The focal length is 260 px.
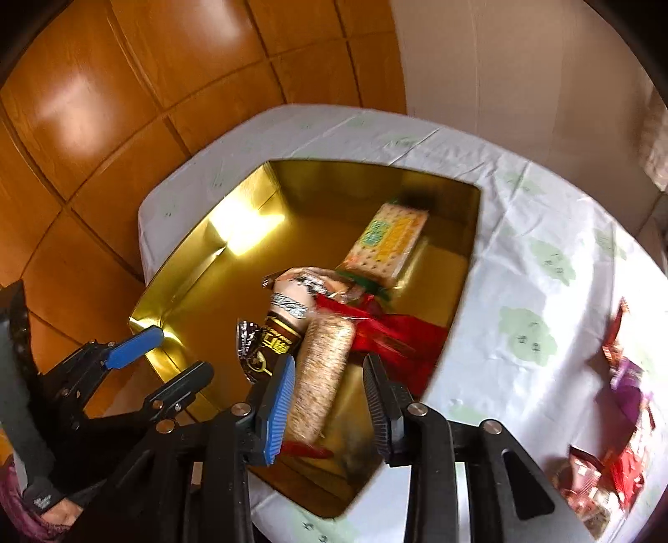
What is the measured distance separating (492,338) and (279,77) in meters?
0.94

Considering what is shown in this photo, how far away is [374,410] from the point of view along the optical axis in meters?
0.08

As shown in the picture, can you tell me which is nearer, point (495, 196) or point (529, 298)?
point (529, 298)

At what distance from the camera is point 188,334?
24.6 centimetres

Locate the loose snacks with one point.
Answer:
(617, 464)

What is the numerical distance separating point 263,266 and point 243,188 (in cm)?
11.6

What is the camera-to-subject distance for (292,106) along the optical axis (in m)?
0.59

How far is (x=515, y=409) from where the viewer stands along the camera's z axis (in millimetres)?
137

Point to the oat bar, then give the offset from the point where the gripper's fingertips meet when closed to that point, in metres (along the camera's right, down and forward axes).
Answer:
(321,368), offset (-0.005, 0.013, 0.032)

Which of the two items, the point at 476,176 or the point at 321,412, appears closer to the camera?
the point at 321,412

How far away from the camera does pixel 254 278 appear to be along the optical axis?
265 mm

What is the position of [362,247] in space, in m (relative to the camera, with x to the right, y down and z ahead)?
(0.030, -0.039, 0.225)

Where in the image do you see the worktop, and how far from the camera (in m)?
[521, 259], 0.194 m

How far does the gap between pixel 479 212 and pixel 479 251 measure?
1.93 inches

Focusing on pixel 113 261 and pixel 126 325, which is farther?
pixel 126 325

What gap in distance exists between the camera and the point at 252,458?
0.07m

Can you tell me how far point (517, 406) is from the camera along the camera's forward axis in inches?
5.42

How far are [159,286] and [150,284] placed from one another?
1.2cm

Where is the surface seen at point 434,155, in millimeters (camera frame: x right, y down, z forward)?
(152, -195, 306)

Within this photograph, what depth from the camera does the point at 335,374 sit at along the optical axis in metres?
0.16
